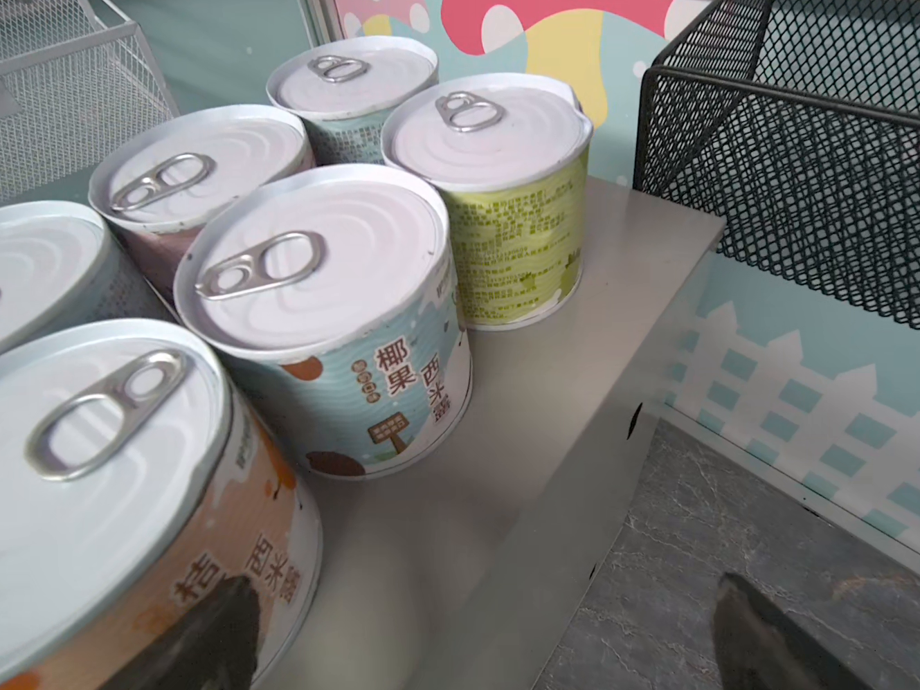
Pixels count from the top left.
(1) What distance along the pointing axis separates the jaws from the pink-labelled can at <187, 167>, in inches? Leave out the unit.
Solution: 4.5
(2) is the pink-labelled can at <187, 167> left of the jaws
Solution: yes
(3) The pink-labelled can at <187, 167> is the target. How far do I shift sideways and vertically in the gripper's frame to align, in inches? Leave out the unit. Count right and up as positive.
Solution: [-4.1, 2.6]
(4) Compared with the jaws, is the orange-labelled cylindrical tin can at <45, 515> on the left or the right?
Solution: left
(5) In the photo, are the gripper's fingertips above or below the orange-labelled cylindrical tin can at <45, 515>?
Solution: below
